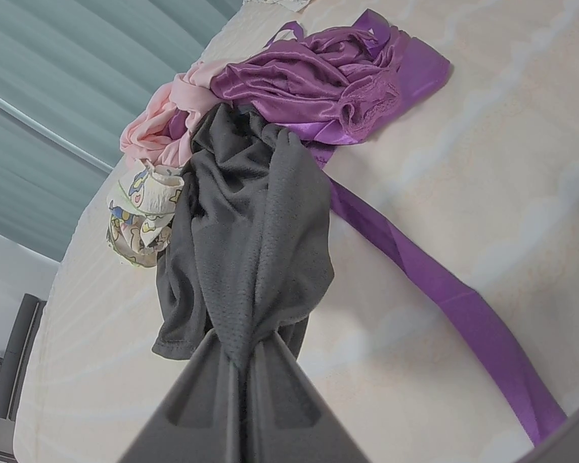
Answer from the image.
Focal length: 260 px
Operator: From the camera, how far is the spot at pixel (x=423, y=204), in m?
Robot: The camera is 0.151 m from the spot at pixel (x=423, y=204).
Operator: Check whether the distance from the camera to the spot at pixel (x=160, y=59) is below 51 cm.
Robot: No
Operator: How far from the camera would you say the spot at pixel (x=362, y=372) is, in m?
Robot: Roughly 0.138 m.
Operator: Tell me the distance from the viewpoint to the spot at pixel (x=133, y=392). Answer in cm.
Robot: It's about 25.3 cm away.
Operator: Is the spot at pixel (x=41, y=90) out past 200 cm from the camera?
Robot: No
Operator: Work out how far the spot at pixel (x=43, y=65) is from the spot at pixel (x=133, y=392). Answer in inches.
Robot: About 68.9 in, straight-line.
